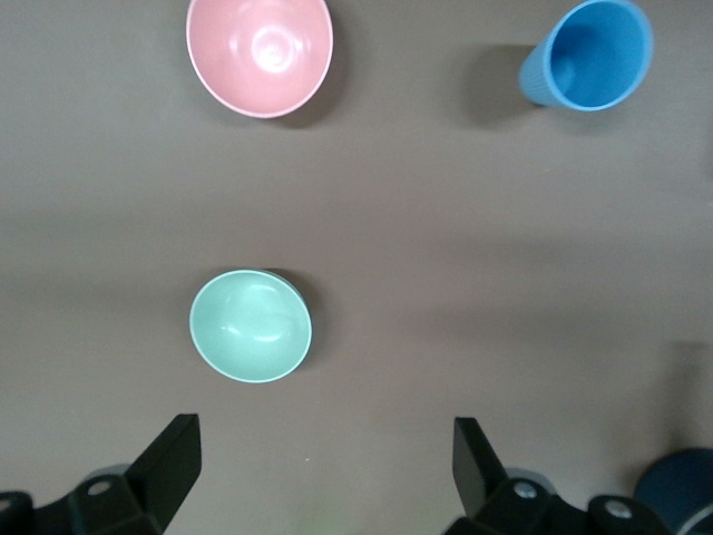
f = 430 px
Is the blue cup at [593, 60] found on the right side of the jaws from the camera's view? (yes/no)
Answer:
Yes.
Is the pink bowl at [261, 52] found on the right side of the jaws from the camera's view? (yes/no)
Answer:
No.
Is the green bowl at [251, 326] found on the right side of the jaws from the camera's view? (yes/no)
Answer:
No.
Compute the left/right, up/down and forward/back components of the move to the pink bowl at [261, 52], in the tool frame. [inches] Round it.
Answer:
3 left, 10 up, 12 forward
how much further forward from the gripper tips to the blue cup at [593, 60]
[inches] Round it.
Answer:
11
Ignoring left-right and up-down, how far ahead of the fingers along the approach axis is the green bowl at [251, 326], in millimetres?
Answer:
360
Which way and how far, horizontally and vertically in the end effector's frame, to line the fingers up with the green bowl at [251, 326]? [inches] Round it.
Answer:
5 left, 2 down
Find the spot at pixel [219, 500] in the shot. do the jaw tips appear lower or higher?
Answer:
Higher.
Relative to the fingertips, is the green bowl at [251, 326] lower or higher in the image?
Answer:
Higher.
